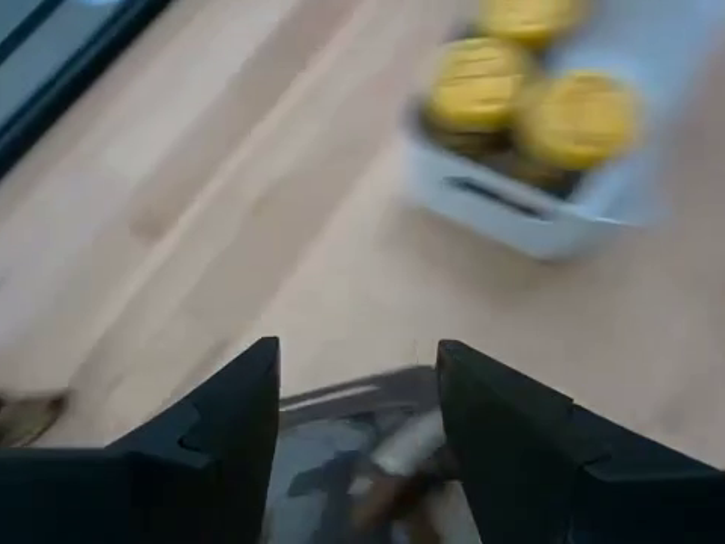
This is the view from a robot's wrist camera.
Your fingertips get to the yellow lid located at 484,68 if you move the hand 0.080 m right, 0.070 m up and 0.167 m forward.
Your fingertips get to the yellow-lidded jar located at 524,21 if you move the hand 0.104 m right, 0.094 m up and 0.184 m forward.
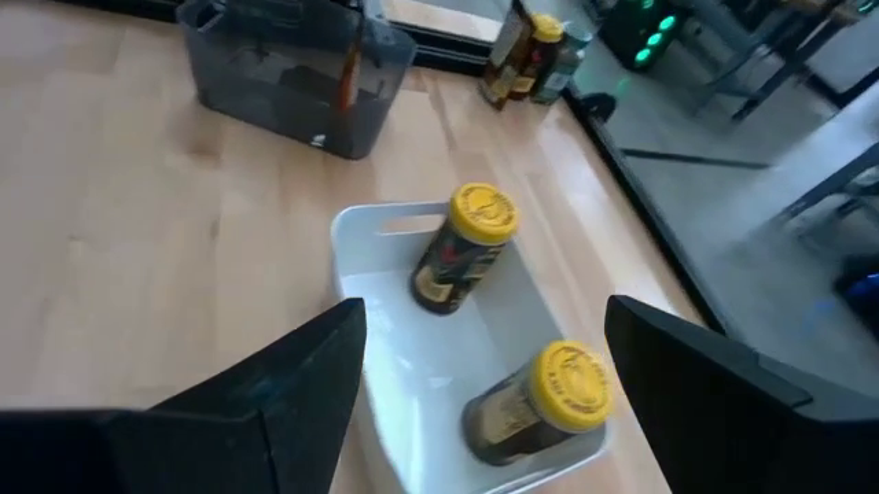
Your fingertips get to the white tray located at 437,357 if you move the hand 0.011 m left, 0.150 m down and 0.199 m forward.
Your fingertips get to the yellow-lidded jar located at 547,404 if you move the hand 0.048 m right, 0.107 m down and 0.095 m forward.
